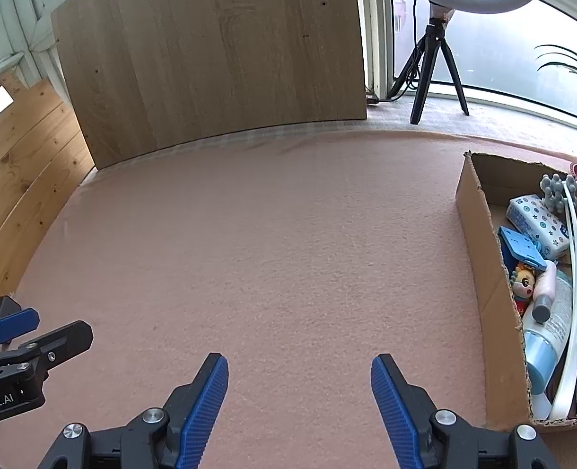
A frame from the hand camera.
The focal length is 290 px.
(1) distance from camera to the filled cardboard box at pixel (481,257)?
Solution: 21.0 centimeters.
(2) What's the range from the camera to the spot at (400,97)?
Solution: 51.5 centimeters.
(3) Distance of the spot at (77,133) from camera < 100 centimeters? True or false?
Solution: True.
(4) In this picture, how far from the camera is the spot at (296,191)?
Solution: 34.1 centimeters.
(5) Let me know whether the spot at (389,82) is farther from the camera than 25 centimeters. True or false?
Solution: True.
